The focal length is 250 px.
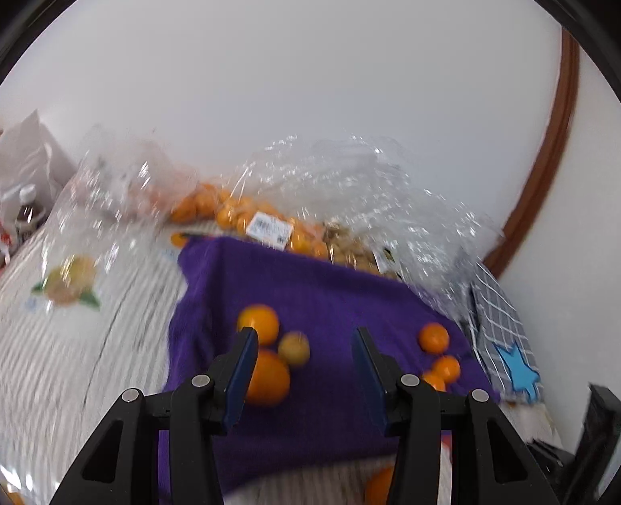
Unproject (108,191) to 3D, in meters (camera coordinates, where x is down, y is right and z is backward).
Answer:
(-0.071, -0.217, -0.195)

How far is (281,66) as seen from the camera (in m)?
0.311

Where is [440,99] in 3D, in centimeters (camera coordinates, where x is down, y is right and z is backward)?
(-30.7, 25.6, -36.9)

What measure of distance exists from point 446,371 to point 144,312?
314mm

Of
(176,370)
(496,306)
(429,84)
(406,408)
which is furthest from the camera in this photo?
(496,306)

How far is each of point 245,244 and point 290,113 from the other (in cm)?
24.4

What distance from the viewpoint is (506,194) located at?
514 millimetres

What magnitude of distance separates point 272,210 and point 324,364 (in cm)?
22.8

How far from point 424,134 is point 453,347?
0.383m

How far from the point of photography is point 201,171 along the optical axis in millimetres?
375

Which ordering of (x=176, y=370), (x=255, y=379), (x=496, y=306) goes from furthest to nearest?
(x=496, y=306) > (x=255, y=379) > (x=176, y=370)

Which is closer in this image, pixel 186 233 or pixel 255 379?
pixel 255 379

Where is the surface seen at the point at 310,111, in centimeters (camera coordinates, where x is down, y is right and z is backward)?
(-23.3, 0.1, -36.2)

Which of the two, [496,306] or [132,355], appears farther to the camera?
[496,306]

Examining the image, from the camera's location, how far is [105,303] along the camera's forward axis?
0.519 ft

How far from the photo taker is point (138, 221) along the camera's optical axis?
21.2cm

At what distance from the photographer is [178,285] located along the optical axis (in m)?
0.219

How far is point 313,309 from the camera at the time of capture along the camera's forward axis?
26.8 centimetres

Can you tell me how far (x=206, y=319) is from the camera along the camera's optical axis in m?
0.156

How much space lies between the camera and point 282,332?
22.0cm

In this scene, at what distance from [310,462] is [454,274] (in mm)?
354

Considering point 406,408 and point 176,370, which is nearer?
point 406,408

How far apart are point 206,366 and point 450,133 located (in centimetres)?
55.7
